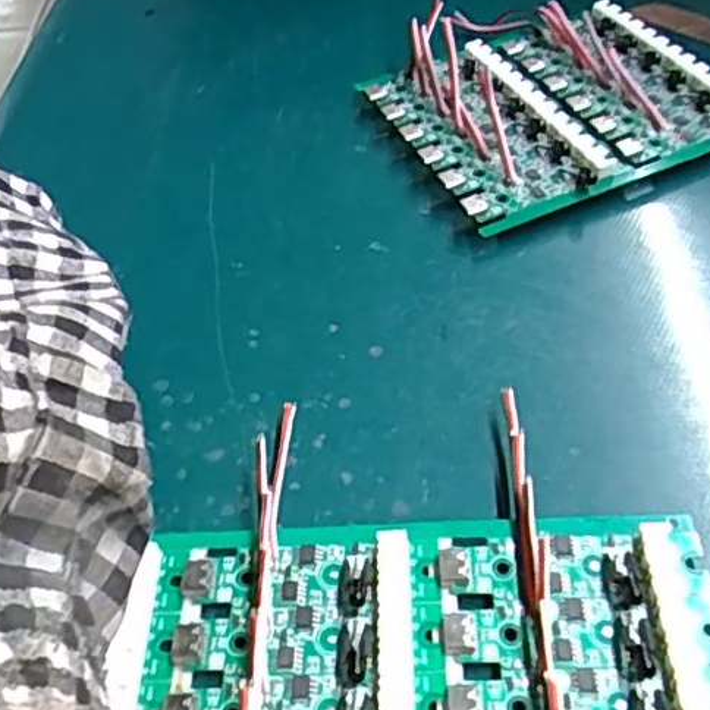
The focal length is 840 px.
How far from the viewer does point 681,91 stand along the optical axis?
305mm

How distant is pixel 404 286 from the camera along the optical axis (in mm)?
275

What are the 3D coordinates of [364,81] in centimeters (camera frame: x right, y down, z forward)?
(0.4, -11.2, 34.0)

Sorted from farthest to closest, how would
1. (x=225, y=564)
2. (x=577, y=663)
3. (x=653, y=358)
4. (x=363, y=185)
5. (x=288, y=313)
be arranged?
1. (x=363, y=185)
2. (x=288, y=313)
3. (x=653, y=358)
4. (x=225, y=564)
5. (x=577, y=663)

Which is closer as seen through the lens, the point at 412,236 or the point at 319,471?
the point at 319,471

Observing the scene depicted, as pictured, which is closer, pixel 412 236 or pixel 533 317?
pixel 533 317

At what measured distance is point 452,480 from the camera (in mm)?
228

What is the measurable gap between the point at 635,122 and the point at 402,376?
135mm

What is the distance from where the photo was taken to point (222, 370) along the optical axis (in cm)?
25.8

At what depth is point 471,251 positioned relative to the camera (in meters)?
0.283

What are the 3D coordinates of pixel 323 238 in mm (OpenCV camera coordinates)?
(-11, -41, 292)

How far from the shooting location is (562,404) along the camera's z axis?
0.240 m

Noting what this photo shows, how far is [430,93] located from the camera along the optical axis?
32.6 centimetres

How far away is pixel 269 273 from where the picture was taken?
0.286m

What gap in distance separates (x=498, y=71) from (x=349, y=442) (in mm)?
171

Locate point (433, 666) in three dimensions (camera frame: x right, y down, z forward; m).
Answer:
(0.018, 0.071, 0.193)

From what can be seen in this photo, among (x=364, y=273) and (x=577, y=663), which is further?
(x=364, y=273)

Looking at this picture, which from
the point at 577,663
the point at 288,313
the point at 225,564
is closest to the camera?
the point at 577,663

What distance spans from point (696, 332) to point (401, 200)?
4.35 inches

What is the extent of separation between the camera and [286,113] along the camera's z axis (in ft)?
1.126

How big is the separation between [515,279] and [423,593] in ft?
0.370

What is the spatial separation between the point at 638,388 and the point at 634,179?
0.086 metres

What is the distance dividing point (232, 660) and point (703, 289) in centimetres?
17.5
